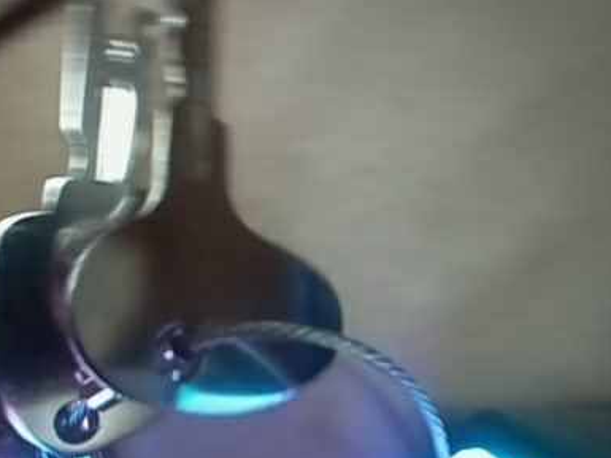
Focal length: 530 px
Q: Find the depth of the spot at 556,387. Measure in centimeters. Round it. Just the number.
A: 7
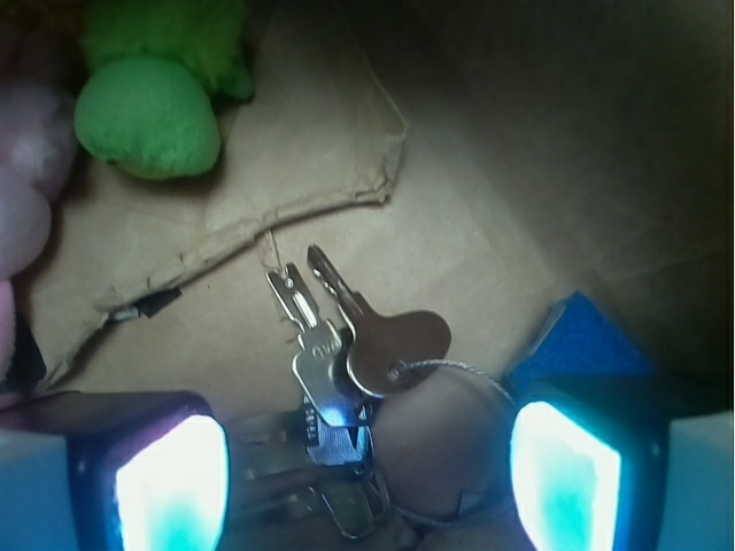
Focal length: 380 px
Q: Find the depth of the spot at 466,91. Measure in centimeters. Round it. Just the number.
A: 11
